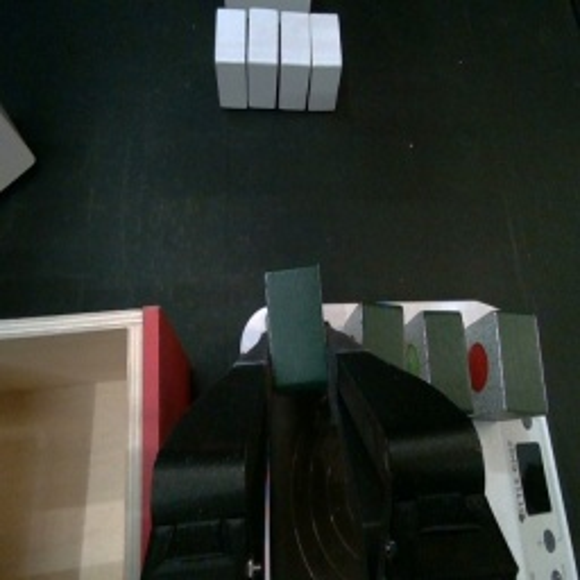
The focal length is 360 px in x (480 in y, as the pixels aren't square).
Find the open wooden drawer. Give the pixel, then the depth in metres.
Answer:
[69, 408], 0.204 metres

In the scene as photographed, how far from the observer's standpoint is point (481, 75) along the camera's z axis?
1.000 feet

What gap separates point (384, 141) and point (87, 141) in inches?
8.86

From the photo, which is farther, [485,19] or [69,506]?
[485,19]

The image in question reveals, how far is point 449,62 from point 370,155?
4.22 inches

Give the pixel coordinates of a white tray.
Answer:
(526, 465)

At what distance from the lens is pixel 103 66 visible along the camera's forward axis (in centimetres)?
27.7

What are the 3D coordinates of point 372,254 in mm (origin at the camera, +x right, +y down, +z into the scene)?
(59, -20, 256)

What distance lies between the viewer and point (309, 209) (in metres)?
0.260

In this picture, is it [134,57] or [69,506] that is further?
[134,57]

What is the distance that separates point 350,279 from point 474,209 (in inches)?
4.35

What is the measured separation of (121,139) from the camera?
0.860ft

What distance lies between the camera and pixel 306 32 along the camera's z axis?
0.839 feet

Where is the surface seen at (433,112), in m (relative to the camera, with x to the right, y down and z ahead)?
(0.118, -0.112, 0.291)

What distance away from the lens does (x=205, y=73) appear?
0.283 metres

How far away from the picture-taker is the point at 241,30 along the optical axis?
0.824ft

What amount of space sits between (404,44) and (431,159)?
0.291 feet

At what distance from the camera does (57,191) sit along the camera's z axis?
249 mm
